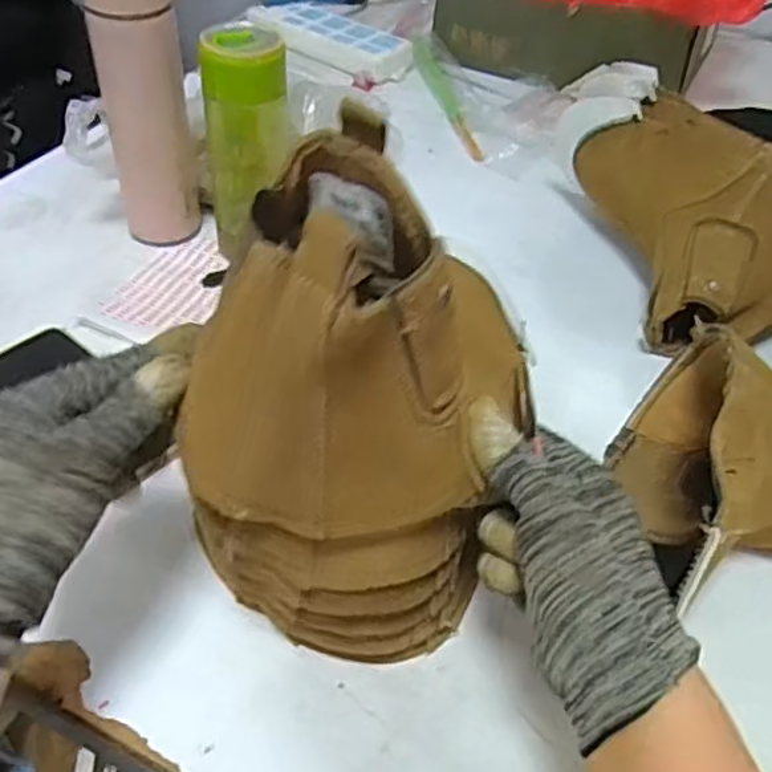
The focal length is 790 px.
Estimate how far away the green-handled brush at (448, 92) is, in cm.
94.9
